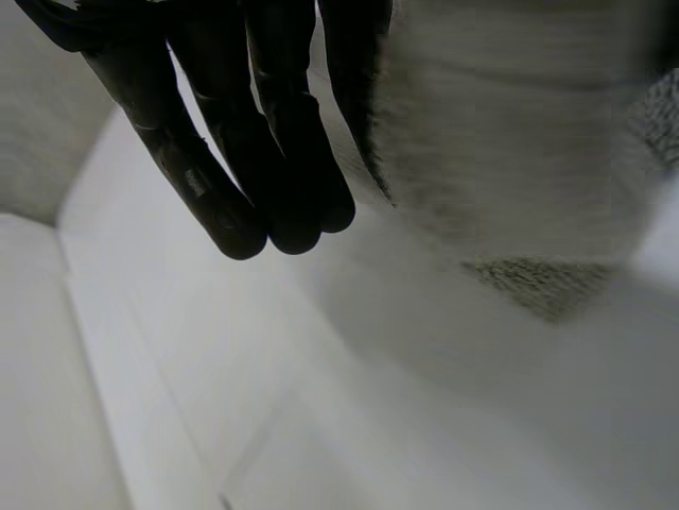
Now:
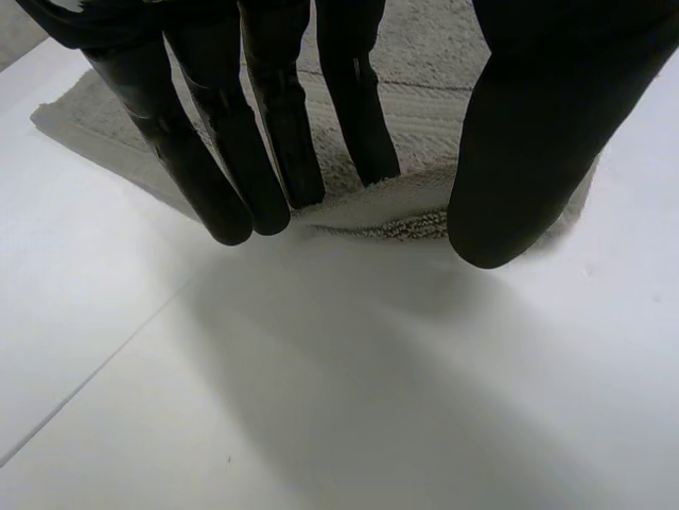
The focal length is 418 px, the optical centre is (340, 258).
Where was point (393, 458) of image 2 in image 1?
[527, 448]
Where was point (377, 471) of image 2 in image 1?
[515, 457]
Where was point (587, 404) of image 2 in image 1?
out of view
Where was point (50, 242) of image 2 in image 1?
[216, 265]
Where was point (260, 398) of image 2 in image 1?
[413, 399]
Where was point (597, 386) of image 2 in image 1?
out of view
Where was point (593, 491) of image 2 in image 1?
out of view
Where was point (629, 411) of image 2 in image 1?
out of view
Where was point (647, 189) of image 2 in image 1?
out of view
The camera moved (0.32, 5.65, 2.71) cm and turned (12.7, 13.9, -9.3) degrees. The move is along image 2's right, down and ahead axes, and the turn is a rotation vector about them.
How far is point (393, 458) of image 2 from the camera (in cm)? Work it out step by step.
Match in image 1: (527, 448)
Lens distortion: small
With the camera's turn undone = (527, 448) rotated by (-12.7, -13.9, 9.3) degrees = (391, 578)
Disparity in y = 578 - 458 = 120 px
Pixels from centre = 578 - 258 = 320 px
Depth = (focal length × move down - pixels from centre × move ahead) / disparity = (418 × 5.65 - 320 × 2.71) / 120 = (2361.7 - 867.2) / 120 = 1494.5 / 120 = 12.5 cm
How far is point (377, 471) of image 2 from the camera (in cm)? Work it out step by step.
Match in image 1: (515, 457)
Lens distortion: small
With the camera's turn undone = (515, 457) rotated by (-12.7, -13.9, 9.3) degrees = (378, 589)
Disparity in y = 589 - 471 = 118 px
Pixels from centre = 589 - 258 = 331 px
Depth = (focal length × move down - pixels from centre × move ahead) / disparity = (418 × 5.65 - 331 × 2.71) / 118 = (2361.7 - 897.01) / 118 = 1464.69 / 118 = 12.4 cm
